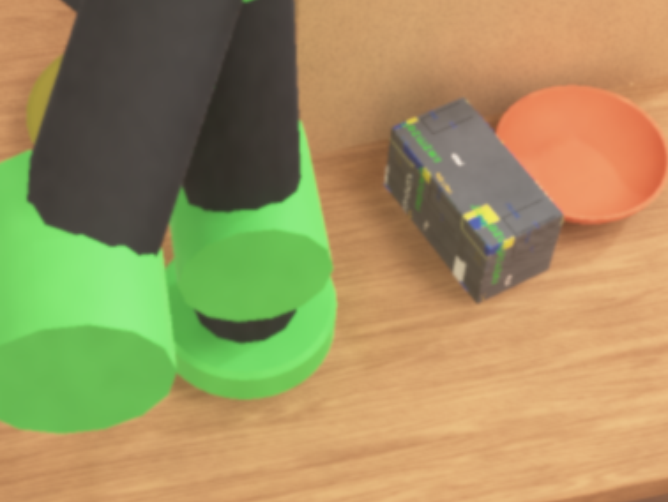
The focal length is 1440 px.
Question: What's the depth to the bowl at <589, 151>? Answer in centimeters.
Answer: ~119 cm

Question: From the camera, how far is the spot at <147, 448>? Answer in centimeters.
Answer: ~101 cm

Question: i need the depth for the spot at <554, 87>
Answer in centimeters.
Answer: ~119 cm

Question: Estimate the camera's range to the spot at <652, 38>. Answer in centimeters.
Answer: ~120 cm

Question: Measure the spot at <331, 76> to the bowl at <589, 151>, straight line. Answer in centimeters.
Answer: ~23 cm

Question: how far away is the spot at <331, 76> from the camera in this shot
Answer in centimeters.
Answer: ~111 cm

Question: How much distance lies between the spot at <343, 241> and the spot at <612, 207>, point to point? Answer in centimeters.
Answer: ~21 cm

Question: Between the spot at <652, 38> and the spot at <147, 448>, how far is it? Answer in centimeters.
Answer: ~53 cm

